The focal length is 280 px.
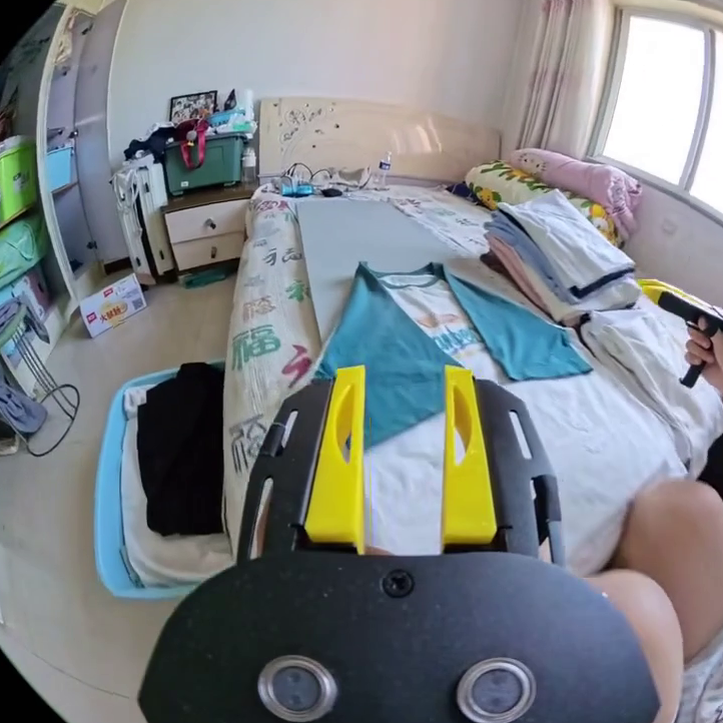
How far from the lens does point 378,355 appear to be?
1.265 feet

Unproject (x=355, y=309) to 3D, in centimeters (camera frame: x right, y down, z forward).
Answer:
(-1.0, -8.4, 45.4)

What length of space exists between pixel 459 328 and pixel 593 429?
0.858 ft

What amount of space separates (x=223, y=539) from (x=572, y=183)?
6.008ft

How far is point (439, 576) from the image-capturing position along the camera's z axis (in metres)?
0.04

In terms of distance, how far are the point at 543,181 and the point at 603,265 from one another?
1096 millimetres

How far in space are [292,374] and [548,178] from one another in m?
1.62

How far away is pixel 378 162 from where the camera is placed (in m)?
1.41

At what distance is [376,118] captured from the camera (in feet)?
4.88

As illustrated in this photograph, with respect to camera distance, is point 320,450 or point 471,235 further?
point 471,235

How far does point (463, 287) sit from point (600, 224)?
3.522 feet

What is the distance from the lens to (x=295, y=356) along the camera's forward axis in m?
0.41

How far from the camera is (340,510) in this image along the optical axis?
0.07 meters

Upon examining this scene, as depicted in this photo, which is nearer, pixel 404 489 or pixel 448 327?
pixel 404 489

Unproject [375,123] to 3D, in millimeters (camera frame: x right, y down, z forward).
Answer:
(29, -1608, 1505)

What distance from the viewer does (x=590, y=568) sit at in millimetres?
177

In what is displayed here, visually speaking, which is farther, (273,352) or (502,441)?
(273,352)

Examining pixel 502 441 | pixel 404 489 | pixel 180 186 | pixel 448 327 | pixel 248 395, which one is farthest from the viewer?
pixel 180 186

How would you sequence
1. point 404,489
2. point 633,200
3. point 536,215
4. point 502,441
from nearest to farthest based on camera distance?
point 502,441 → point 404,489 → point 536,215 → point 633,200

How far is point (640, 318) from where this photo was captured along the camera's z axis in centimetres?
41.9

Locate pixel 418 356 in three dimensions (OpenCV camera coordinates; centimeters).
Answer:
(7.9, -0.7, 38.6)

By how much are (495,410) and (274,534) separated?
0.255ft

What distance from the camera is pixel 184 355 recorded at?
1.06 m
